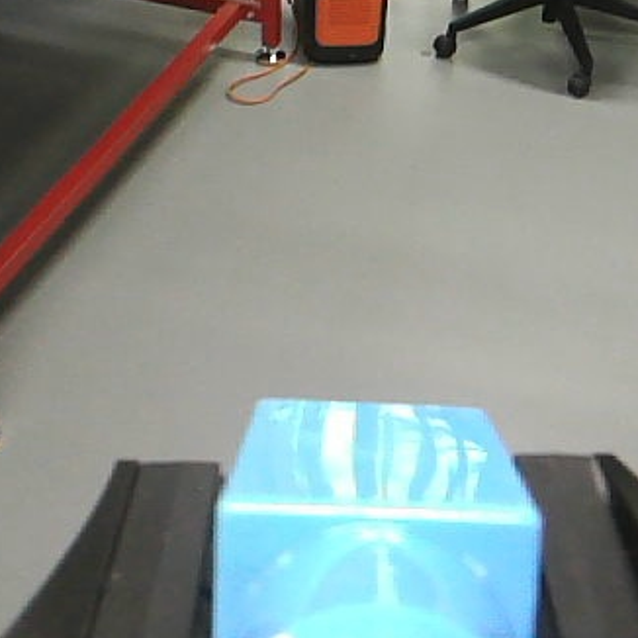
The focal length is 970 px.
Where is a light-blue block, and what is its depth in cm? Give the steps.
Pixel: (376, 539)
Endpoints: (216, 584), (539, 584)
Size in the image = 539 - 216 = 323 px
Real size ~ 3.0 cm
Depth = focal length * real size / size in the image = 970 * 3.0 / 323 = 9.0 cm
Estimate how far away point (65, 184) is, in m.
1.790
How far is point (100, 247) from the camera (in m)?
1.880
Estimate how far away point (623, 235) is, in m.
2.010
